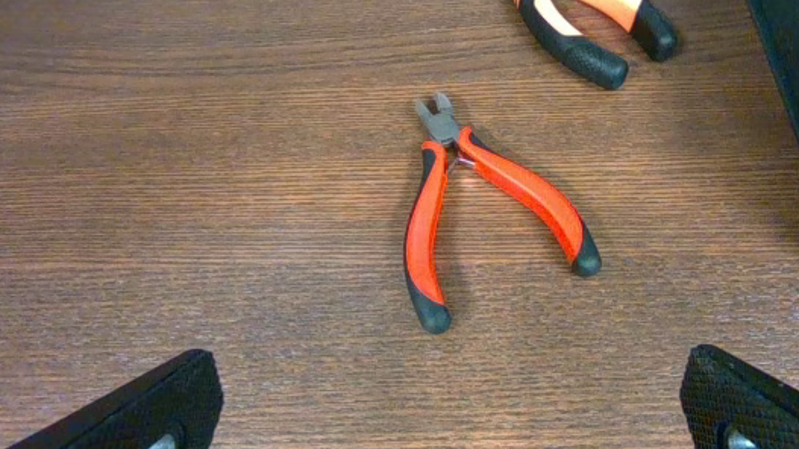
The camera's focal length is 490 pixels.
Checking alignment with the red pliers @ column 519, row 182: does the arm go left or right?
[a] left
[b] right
b

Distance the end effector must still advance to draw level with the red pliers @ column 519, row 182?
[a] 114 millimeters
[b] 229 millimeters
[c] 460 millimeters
a

